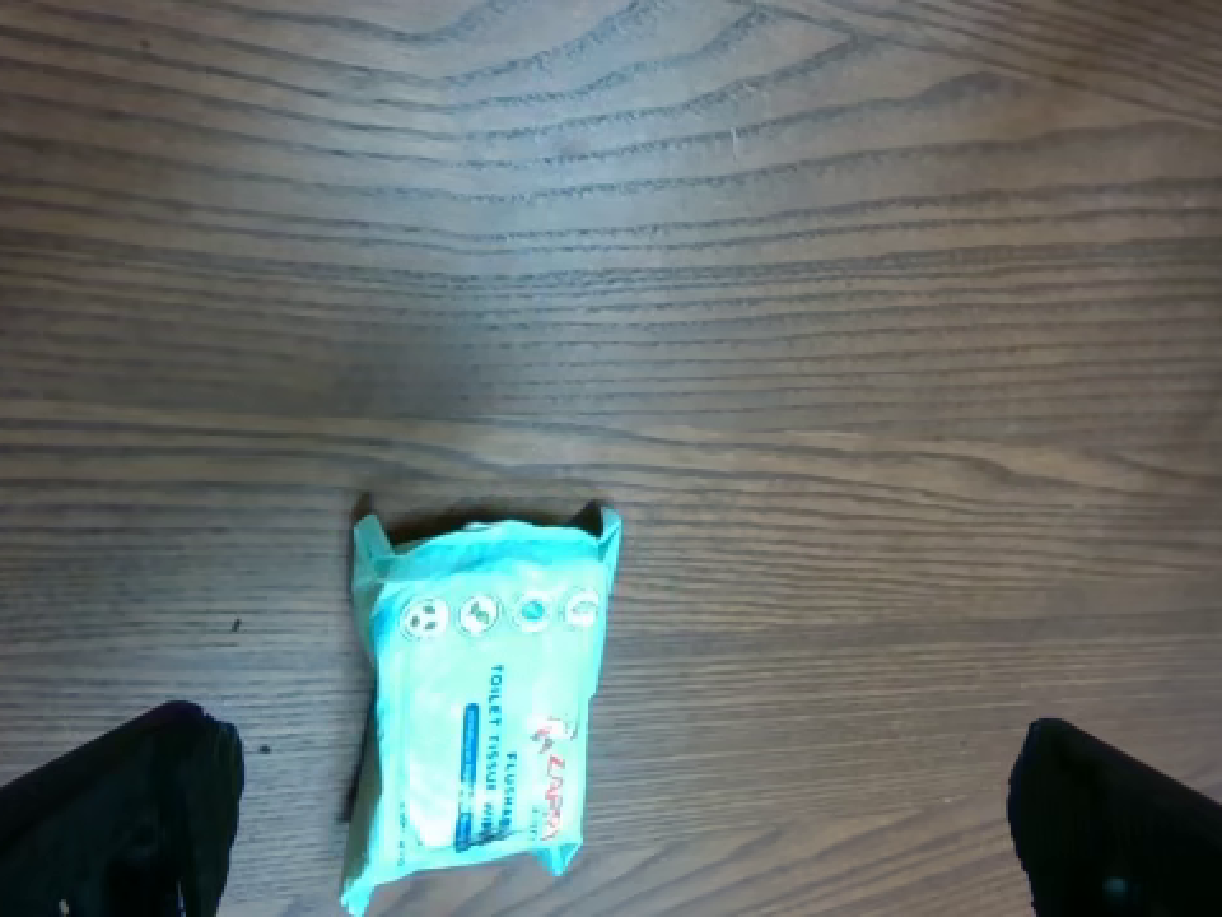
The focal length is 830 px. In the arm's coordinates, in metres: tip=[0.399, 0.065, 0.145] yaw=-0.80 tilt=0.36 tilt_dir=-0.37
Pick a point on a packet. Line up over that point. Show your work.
Packet: at (477, 701)
Where the gripper would land: (438, 421)
Offset right in the image ≈ 0.004 m
Offset up in the image ≈ -0.078 m
Image right, in the arm's axes = (cos(yaw), sin(yaw)) = (cos(-0.80), sin(-0.80)) = (0.697, -0.717)
Image up, in the arm's axes = (-sin(yaw), cos(yaw)) = (0.717, 0.697)
Move = offset right * image right + offset up * image up = 0.004 * (0.697, -0.717) + (-0.078) * (0.717, 0.697) = (-0.053, -0.057) m
Goal = tip + move = (0.399, 0.065) + (-0.053, -0.057) = (0.346, 0.008) m
Distance to move = sqrt((-0.053)^2 + (-0.057)^2) = 0.078 m
Lined up to begin with (within 0.02 m)? 0.078 >= 0.02, so no
